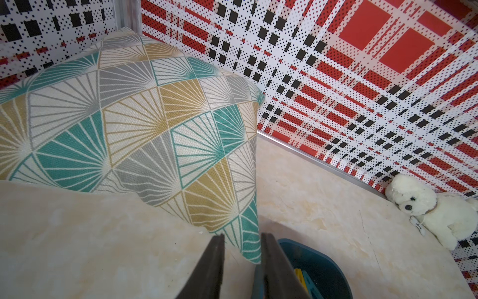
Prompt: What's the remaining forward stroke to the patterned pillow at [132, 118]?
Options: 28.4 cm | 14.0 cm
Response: 14.0 cm

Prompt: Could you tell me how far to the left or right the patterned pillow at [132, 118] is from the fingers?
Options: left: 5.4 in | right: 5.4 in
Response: left: 5.4 in

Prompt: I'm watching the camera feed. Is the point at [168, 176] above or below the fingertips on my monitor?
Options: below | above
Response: above

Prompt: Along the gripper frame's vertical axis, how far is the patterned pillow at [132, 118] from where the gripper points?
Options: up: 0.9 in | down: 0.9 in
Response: up: 0.9 in

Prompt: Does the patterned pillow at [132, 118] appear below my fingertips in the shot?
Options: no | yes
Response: no

